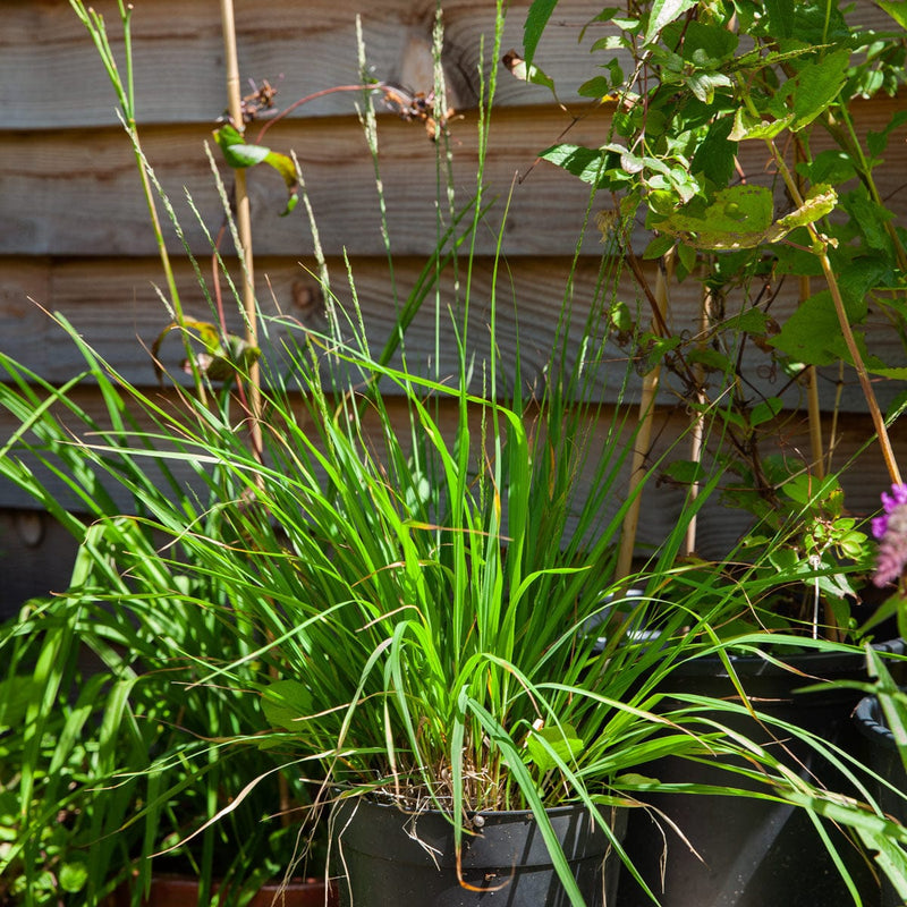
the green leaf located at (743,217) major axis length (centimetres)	13
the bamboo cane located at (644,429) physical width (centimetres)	1
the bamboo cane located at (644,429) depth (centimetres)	138
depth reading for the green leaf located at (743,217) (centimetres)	117
